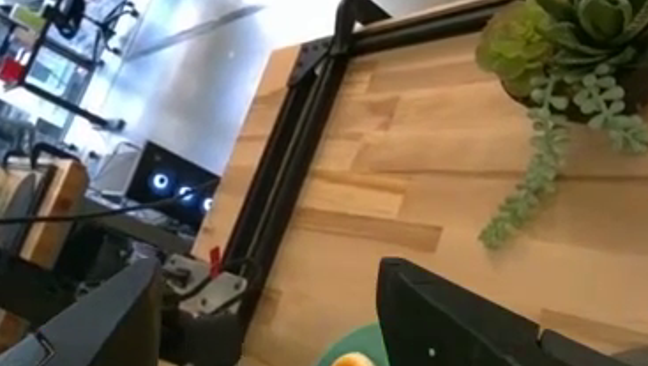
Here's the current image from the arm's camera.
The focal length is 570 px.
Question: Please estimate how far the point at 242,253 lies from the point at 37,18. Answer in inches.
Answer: 151.5 inches

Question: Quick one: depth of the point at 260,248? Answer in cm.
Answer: 62.2 centimetres

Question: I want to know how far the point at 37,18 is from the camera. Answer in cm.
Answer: 375.6 centimetres

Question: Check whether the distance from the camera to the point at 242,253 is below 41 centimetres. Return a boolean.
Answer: False

